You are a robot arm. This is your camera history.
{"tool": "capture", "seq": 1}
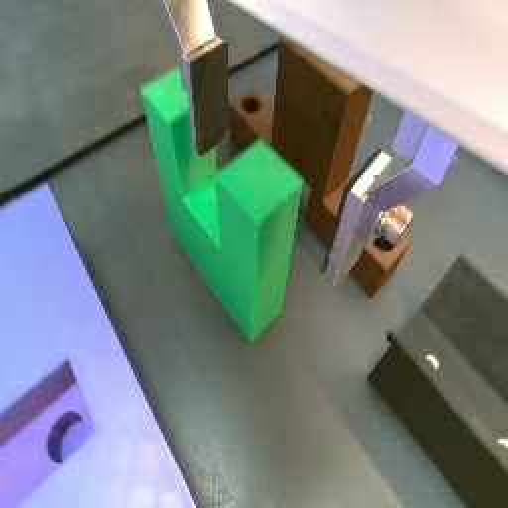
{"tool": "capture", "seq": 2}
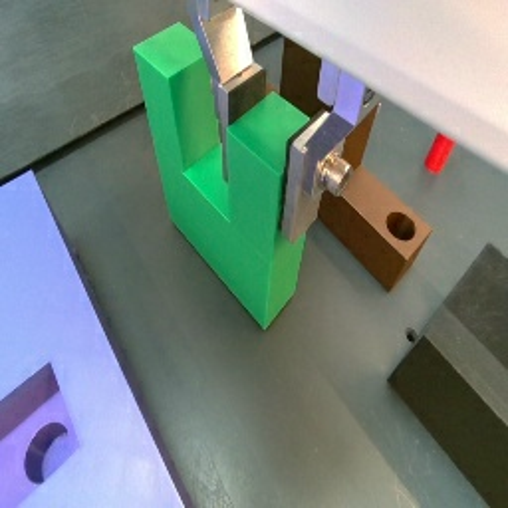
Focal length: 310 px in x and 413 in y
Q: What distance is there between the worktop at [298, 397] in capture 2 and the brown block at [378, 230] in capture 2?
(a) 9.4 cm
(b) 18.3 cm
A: a
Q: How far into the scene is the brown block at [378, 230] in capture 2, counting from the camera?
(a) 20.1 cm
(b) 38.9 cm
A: a
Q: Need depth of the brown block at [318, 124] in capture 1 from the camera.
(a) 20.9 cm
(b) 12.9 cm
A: a
